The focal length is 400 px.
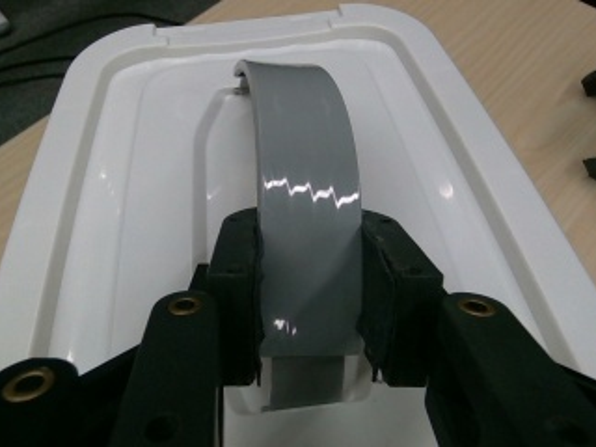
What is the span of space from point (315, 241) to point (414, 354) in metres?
0.033

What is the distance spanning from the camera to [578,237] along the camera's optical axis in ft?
1.075

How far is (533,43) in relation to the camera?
0.424 m

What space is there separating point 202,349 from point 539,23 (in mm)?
517

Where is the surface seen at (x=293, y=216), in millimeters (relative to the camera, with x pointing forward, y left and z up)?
(97, 1, 2)

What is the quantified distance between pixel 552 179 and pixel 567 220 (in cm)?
3.9

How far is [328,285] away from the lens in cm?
9.8

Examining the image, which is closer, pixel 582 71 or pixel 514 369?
pixel 514 369

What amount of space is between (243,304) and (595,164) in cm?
36.2

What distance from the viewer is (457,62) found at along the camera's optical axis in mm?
412

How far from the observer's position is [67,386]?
0.178 feet

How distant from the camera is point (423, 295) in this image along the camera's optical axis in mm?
77

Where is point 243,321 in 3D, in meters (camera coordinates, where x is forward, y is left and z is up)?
(0.076, 0.010, -0.018)

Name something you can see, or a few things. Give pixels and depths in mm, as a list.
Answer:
- grey handle [308,215]: 98 mm

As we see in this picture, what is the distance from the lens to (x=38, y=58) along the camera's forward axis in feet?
4.104

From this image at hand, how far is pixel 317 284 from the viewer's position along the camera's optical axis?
0.097 metres

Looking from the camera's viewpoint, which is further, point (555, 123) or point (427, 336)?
point (555, 123)

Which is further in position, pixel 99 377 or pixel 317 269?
pixel 317 269
